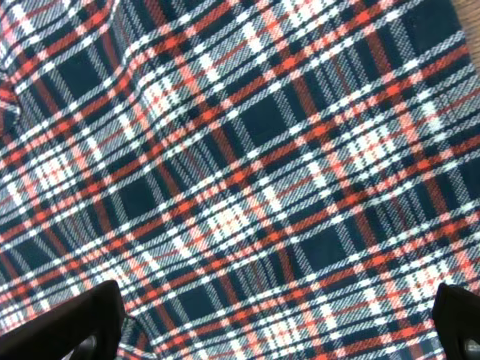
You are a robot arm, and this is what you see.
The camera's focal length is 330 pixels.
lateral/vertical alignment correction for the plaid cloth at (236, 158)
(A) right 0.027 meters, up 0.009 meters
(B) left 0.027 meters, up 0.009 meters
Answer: (B) left 0.027 meters, up 0.009 meters
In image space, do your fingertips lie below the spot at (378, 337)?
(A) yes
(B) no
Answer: (B) no
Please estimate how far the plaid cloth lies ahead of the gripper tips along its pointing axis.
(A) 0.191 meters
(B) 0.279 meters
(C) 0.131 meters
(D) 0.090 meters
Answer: (D) 0.090 meters
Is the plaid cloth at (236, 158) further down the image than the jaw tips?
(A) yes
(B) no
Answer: (B) no
